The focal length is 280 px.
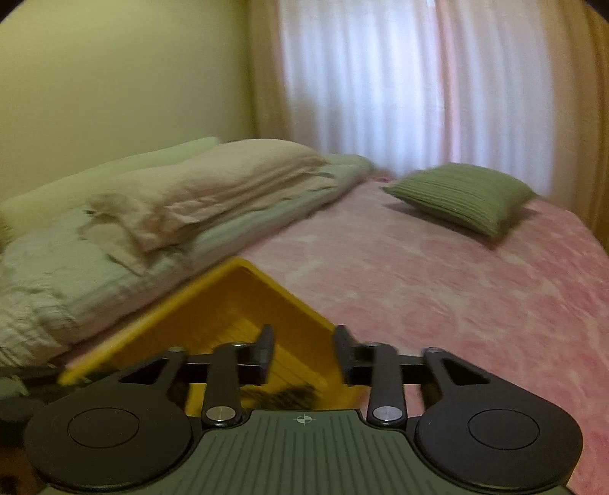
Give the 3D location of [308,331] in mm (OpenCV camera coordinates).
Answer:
(7, 82, 335)

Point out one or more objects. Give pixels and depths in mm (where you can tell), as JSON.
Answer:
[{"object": "yellow tray", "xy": [224, 300], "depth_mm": 342}, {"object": "bead necklace", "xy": [284, 396]}]

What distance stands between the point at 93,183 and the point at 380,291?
4.875 feet

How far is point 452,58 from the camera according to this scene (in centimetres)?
118.7

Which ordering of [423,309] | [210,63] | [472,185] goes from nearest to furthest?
[423,309] < [472,185] < [210,63]

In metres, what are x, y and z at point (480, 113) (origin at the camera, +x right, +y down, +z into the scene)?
(1.044, -0.880, 1.258)

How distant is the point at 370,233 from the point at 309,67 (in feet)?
5.41

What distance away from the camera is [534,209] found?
2.660ft

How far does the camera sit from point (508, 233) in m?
0.69

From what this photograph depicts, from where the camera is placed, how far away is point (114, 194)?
54.1 centimetres

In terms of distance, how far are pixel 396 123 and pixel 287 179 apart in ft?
3.94

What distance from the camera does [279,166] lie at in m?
0.81

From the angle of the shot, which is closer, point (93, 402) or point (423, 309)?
point (93, 402)

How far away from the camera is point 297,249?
69.7 centimetres

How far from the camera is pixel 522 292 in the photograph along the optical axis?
1.441 feet

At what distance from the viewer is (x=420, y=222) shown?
81.3 centimetres

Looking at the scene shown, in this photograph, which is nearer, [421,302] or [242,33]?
[421,302]

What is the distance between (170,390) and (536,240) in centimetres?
90.7
